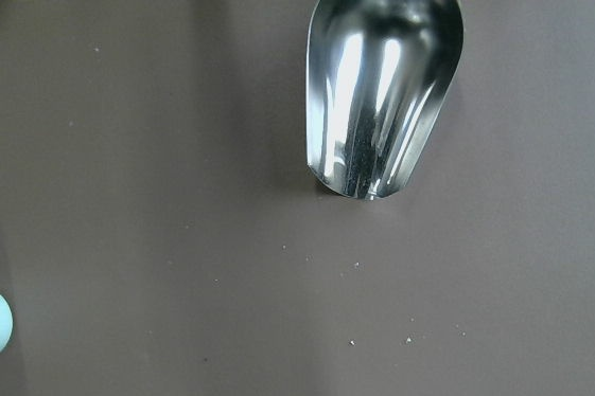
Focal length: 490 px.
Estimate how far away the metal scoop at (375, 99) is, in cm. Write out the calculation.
True span ≈ 8.6 cm
Endpoints: (307, 99), (442, 99)
Apparent span = 442 - 307 = 135 px
Distance = focal length · true span / apparent span = 490 · 8.6 / 135 = 31.2 cm
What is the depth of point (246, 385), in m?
0.349
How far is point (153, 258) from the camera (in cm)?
35.3
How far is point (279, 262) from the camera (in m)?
0.347
